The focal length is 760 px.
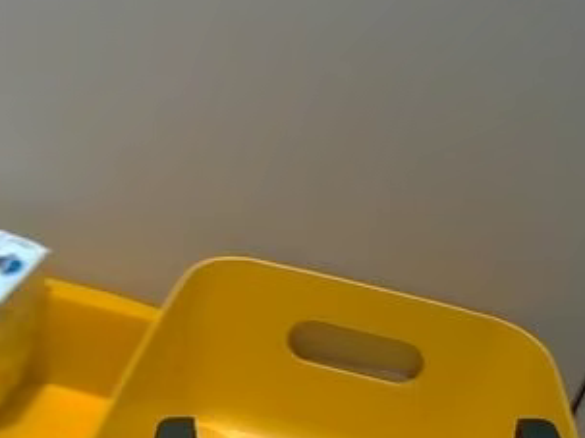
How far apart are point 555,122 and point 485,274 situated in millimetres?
90

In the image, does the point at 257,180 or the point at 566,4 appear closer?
the point at 566,4

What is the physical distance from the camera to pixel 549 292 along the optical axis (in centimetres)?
40.9

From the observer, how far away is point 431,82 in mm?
374

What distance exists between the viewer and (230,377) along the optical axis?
17.83 inches

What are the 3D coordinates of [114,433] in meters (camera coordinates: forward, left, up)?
(0.309, 0.074, -0.089)

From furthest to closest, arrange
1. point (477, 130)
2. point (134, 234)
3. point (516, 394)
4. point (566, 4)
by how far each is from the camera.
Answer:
point (134, 234), point (516, 394), point (477, 130), point (566, 4)

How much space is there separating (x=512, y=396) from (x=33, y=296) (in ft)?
0.891

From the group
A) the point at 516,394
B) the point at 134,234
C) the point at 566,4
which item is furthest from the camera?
the point at 134,234

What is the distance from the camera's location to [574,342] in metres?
0.419

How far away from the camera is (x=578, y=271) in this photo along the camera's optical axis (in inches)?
15.78

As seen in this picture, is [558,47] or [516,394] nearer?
[558,47]

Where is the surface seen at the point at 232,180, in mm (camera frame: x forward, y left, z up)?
(415, 32, 20)

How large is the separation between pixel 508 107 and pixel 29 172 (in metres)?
0.262

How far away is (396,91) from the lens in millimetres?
379

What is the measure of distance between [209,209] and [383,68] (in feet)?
0.403

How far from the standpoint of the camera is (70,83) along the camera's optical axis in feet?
1.341

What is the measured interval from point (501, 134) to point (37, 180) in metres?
0.255

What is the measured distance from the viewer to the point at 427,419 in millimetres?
447

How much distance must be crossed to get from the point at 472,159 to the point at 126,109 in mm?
182

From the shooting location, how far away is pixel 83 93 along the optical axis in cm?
40.9

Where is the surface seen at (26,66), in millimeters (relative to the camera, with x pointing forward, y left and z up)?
(409, 139, 79)

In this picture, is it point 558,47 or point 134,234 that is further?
point 134,234
